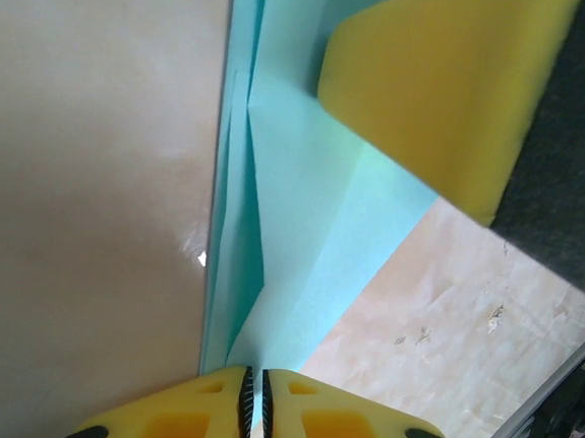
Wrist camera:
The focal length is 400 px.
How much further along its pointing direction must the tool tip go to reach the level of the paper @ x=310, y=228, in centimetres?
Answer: 1.4 centimetres.
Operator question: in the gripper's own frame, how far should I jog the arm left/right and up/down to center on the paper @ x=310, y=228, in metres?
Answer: 0.012 metres to the right, 0.035 metres up.
